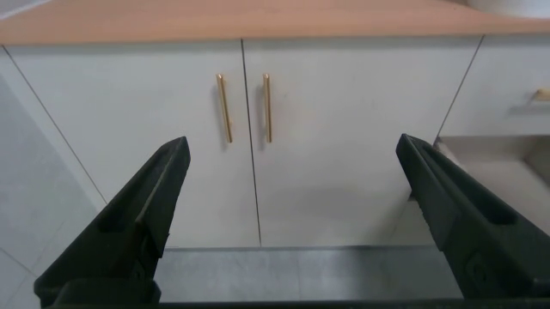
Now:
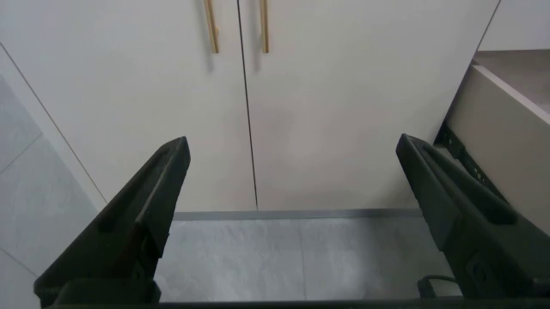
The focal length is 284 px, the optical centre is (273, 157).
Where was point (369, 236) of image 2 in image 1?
[357, 267]
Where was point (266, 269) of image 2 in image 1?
[268, 296]
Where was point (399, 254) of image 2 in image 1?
[383, 283]
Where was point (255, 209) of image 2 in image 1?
[258, 245]
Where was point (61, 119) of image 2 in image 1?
[98, 180]
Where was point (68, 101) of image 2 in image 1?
[105, 168]
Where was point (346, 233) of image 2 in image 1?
[338, 264]
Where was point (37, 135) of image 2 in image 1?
[80, 196]
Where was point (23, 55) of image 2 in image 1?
[72, 137]
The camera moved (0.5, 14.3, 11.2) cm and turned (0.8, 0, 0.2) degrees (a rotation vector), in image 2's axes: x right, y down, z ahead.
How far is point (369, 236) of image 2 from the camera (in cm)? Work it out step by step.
Match in image 1: (357, 267)
Lens distortion: small
With the camera's turn undone = (357, 267) rotated by (-0.8, 0, -0.2) degrees = (358, 271)
Parallax in y = 271 - 236 = 35 px
Pixels from centre = 271 - 157 = 114 px
Depth = (focal length * move down - pixels from centre * move ahead) / parallax = (284 * 14.3 - 114 * 11.2) / 35 = (4061.2 - 1276.8) / 35 = 2784.4 / 35 = 79.6 cm
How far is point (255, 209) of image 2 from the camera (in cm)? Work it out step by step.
Match in image 1: (258, 245)
Lens distortion: small
With the camera's turn undone = (258, 245) rotated by (-0.8, 0, -0.2) degrees = (258, 249)
Parallax in y = 249 - 209 = 40 px
Pixels from centre = 249 - 157 = 92 px
Depth = (focal length * move down - pixels from centre * move ahead) / parallax = (284 * 14.3 - 92 * 11.2) / 40 = (4061.2 - 1030.4) / 40 = 3030.8 / 40 = 75.8 cm
